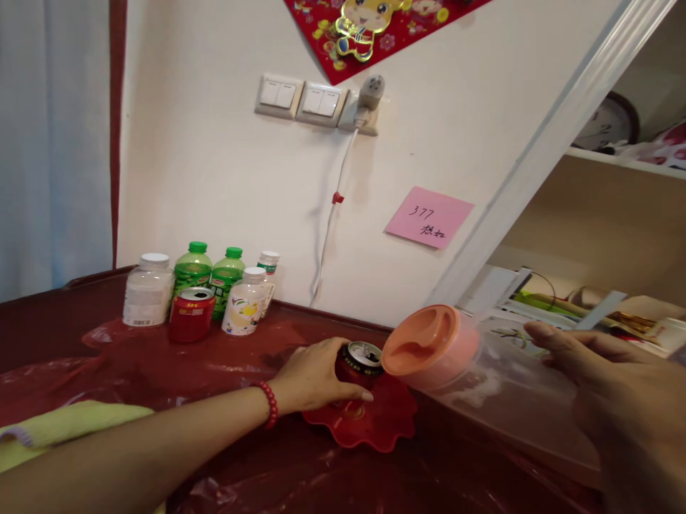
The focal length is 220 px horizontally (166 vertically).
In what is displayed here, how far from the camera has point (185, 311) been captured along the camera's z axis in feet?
1.088

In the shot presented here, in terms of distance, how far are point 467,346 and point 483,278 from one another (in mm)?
490

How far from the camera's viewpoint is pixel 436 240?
542 mm

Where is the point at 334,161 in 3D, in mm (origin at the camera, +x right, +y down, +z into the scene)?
(-21, -264, 472)

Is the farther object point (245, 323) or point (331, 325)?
point (331, 325)

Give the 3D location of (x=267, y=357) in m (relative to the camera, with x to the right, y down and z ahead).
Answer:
(-0.135, 0.237, 0.384)

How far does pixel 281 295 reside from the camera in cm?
59.2

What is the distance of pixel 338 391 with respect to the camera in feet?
0.902

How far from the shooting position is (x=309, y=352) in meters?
0.307

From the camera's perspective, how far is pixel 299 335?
474 millimetres

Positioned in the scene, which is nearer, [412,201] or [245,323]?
[245,323]

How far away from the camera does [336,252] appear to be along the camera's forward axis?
1.789ft

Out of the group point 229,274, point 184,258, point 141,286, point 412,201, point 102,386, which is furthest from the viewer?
point 412,201

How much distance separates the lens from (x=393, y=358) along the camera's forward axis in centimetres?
28.2

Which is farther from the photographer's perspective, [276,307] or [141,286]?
[276,307]

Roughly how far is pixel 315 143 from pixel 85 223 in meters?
0.533

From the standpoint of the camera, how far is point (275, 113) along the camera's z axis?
17.11 inches

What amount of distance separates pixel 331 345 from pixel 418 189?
1.435ft

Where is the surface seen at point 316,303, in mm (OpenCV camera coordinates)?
(-75, 165, 597)

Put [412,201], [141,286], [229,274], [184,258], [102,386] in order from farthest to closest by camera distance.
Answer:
[412,201], [229,274], [184,258], [141,286], [102,386]

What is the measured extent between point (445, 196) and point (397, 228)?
0.424ft

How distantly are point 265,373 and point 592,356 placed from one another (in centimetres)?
37.5

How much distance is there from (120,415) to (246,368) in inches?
6.38
